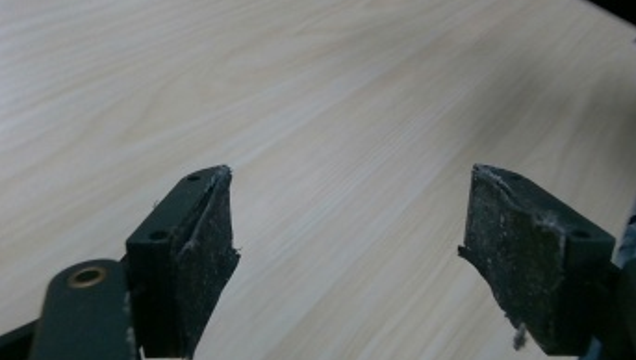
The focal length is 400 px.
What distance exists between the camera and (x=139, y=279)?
0.07m

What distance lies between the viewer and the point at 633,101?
36.9 cm

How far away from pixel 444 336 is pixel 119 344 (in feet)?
0.57

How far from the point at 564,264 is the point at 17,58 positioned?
11.60 inches

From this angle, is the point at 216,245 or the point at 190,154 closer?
the point at 216,245

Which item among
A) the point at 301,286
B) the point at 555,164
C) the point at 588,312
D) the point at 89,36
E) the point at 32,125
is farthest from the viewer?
the point at 555,164

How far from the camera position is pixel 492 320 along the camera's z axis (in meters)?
0.20

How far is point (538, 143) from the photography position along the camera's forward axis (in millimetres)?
299

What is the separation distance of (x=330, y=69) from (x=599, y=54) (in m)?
0.31

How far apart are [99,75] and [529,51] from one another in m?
0.37

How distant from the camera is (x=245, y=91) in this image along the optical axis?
0.26m

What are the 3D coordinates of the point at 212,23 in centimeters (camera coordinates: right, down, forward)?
(-8.0, -11.9, 30.1)

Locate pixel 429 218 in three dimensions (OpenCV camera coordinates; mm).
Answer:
(64, 22, 234)

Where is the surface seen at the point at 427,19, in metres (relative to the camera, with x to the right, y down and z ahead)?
(0.105, -0.153, 0.377)

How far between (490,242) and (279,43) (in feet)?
0.83

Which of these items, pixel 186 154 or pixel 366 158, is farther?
pixel 366 158

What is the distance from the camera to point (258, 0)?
0.33 m

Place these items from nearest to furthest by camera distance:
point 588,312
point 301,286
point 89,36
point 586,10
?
1. point 588,312
2. point 301,286
3. point 89,36
4. point 586,10

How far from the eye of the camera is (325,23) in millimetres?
334

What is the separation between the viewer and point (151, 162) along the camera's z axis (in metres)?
0.21

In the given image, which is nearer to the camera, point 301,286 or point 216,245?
point 216,245

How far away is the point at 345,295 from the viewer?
0.641 ft

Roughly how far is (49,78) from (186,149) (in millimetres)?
96
